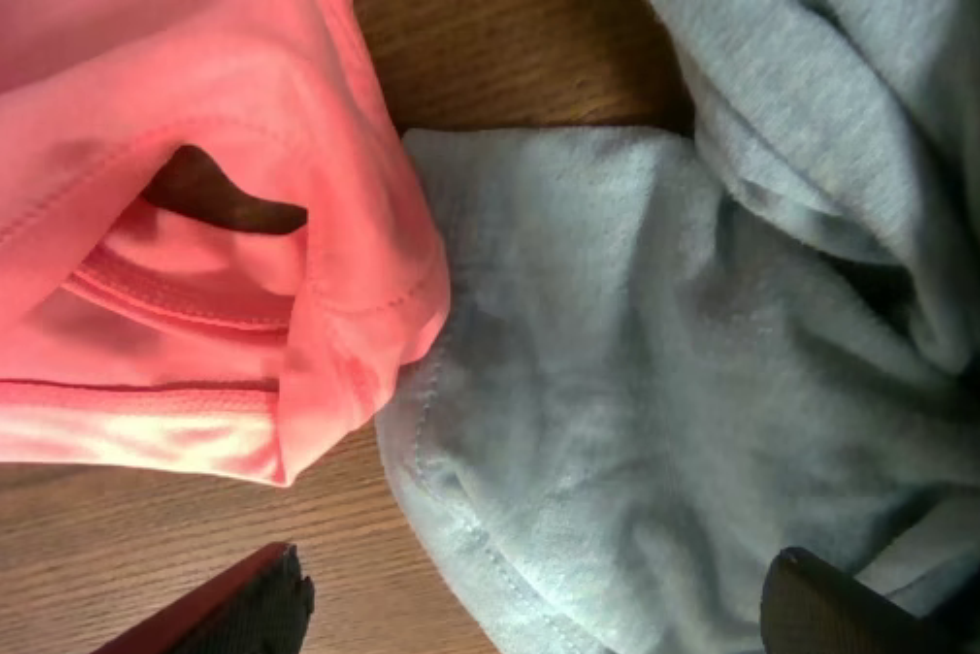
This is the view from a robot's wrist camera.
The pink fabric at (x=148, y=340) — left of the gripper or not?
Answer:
Yes.
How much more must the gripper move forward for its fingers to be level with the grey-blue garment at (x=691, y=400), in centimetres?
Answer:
Still 3 centimetres.
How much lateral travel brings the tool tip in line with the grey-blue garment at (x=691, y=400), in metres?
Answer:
0.03 metres right or so.
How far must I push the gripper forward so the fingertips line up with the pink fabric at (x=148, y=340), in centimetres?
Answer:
Something like 5 centimetres.
